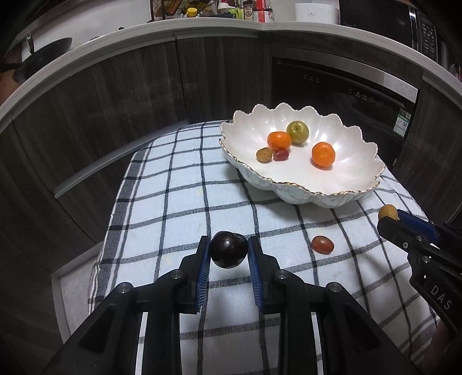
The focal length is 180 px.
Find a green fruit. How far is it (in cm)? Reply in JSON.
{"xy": [297, 129], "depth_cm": 31.6}
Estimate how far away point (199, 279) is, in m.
0.077
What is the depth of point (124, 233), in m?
0.217
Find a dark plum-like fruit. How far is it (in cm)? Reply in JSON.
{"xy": [228, 247], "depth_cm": 10.7}
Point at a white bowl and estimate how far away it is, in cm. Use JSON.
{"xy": [239, 140], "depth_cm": 31.4}
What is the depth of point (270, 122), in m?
0.357
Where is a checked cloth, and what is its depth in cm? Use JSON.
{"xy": [180, 191], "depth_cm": 27.2}
